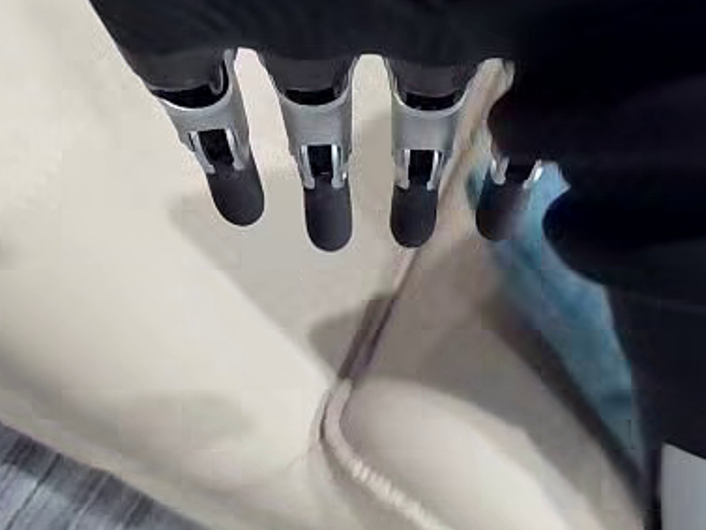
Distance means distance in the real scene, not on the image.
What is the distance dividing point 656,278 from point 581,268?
0.010 m

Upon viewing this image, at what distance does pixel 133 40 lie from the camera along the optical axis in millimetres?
98

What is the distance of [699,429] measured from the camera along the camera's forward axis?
0.231 feet

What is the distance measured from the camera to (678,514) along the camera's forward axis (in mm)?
79

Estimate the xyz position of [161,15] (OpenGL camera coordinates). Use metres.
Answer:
(-0.027, 0.036, -0.092)

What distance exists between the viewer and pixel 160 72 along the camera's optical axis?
110mm

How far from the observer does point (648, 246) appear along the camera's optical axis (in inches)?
2.42

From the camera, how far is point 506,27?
67 mm

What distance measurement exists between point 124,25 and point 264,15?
23 mm

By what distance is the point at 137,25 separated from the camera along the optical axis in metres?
0.095

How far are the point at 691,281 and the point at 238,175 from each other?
0.121 meters

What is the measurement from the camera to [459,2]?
0.222 feet

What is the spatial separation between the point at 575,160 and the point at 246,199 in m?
0.118

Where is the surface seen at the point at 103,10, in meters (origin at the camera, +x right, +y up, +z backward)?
(-0.035, 0.036, -0.092)

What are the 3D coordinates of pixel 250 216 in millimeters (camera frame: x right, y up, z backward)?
(-30, 14, -181)

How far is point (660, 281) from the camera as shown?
0.062 metres

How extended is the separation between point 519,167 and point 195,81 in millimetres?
71
